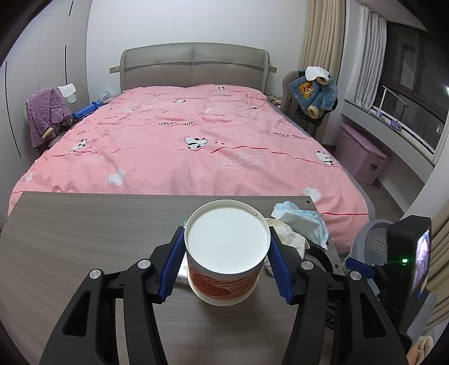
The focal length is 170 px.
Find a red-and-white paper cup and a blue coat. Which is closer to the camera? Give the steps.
Red-and-white paper cup: pixel (224, 244), depth ≈ 9.7 cm
Blue coat: pixel (314, 92), depth ≈ 113.0 cm
Compare the depths: 9.7 < 113.0
Answer: red-and-white paper cup
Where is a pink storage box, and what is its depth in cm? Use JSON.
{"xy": [361, 157], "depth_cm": 135.0}
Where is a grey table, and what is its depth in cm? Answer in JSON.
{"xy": [84, 225], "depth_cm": 22.0}
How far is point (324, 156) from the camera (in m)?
0.681
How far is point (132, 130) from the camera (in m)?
0.652
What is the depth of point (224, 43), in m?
1.542
